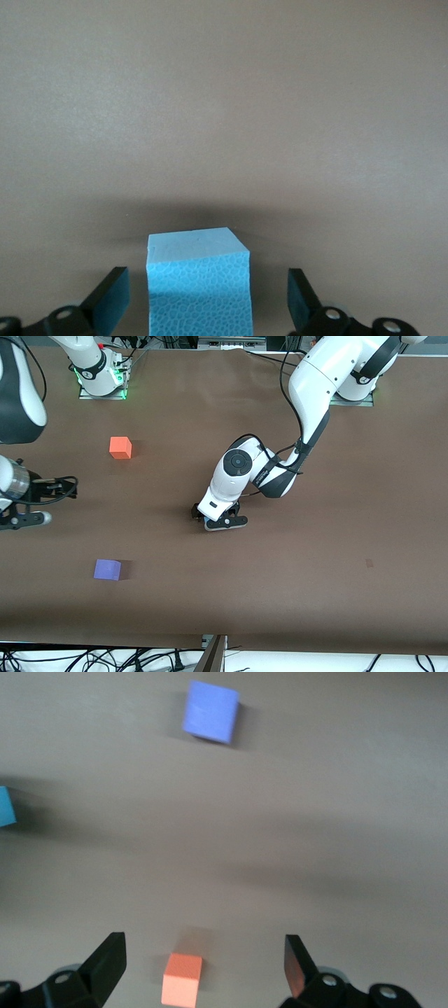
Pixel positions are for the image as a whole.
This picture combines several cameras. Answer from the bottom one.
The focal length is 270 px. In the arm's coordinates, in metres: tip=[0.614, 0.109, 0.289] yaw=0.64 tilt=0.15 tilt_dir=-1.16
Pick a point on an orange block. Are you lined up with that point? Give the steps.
Orange block: pixel (182, 988)
Where the gripper would land: (223, 832)
Offset right in the image ≈ -0.073 m
Offset up in the image ≈ -0.267 m
Image right, in the arm's axes = (cos(yaw), sin(yaw)) = (cos(0.64), sin(0.64)) = (0.802, 0.597)
Image up, in the arm's axes = (-sin(yaw), cos(yaw)) = (-0.597, 0.802)
Move = offset right · image right + offset up · image up = -0.073 · (0.802, 0.597) + (-0.267) · (-0.597, 0.802) = (0.101, -0.258) m
Goal = tip + move = (0.614, 0.109) + (0.101, -0.258) = (0.715, -0.149) m
Length of the move = √(0.101² + (-0.258)²) = 0.277 m
Lined up (within 0.02 m)? 0.277 ≥ 0.02, so no
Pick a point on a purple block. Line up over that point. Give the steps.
Purple block: pixel (210, 711)
Where the gripper would land: (223, 832)
Offset right in the image ≈ -0.012 m
Offset up in the image ≈ 0.171 m
Image right, in the arm's axes = (cos(yaw), sin(yaw)) = (cos(0.64), sin(0.64)) = (0.802, 0.597)
Image up, in the arm's axes = (-sin(yaw), cos(yaw)) = (-0.597, 0.802)
Move = offset right · image right + offset up · image up = -0.012 · (0.802, 0.597) + 0.171 · (-0.597, 0.802) = (-0.112, 0.130) m
Goal = tip + move = (0.614, 0.109) + (-0.112, 0.130) = (0.502, 0.239) m
Length of the move = √((-0.112)² + 0.130²) = 0.172 m
Lined up already (within 0.02 m)? 0.172 ≥ 0.02, so no
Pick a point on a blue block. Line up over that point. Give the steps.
Blue block: pixel (6, 807)
Where the gripper would land: (223, 832)
Offset right in the image ≈ -0.346 m
Offset up in the image ≈ 0.044 m
Image right, in the arm's axes = (cos(yaw), sin(yaw)) = (cos(0.64), sin(0.64)) = (0.802, 0.597)
Image up, in the arm's axes = (-sin(yaw), cos(yaw)) = (-0.597, 0.802)
Move = offset right · image right + offset up · image up = -0.346 · (0.802, 0.597) + 0.044 · (-0.597, 0.802) = (-0.304, -0.171) m
Goal = tip + move = (0.614, 0.109) + (-0.304, -0.171) = (0.310, -0.062) m
Length of the move = √((-0.304)² + (-0.171)²) = 0.349 m
Lined up already (within 0.02 m)? 0.349 ≥ 0.02, so no
